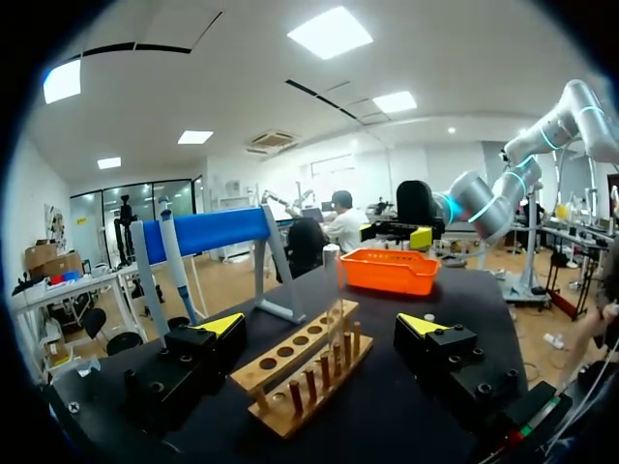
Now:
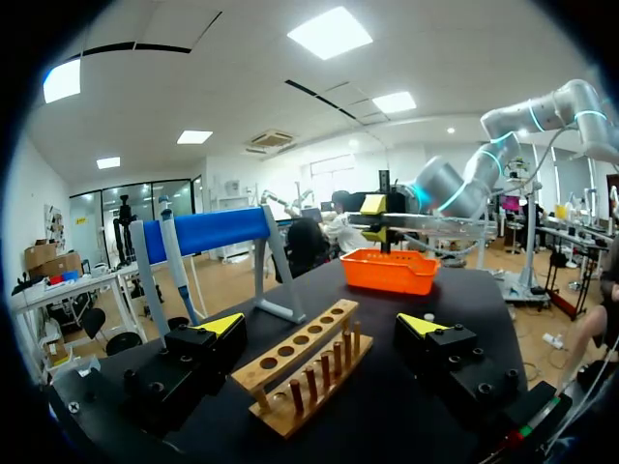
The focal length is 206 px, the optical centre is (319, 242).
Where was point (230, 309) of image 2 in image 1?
[230, 309]
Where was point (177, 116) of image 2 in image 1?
[178, 116]
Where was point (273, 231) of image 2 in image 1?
[273, 231]
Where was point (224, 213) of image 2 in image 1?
[225, 213]
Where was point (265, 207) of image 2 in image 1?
[265, 207]
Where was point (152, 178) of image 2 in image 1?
[153, 178]
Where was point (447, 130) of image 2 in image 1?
[448, 129]
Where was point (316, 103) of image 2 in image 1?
[317, 103]
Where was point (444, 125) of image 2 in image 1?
[445, 124]
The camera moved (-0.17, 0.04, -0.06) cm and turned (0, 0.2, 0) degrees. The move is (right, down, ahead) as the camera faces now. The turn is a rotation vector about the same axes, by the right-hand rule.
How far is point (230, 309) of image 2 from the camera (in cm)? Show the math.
In image 1: (230, 309)
Lens distortion: too large to triangulate
Estimated depth ≈ 51.4 cm
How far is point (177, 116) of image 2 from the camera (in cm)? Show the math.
In image 1: (178, 116)
Lens distortion: too large to triangulate
Estimated depth ≈ 204.2 cm
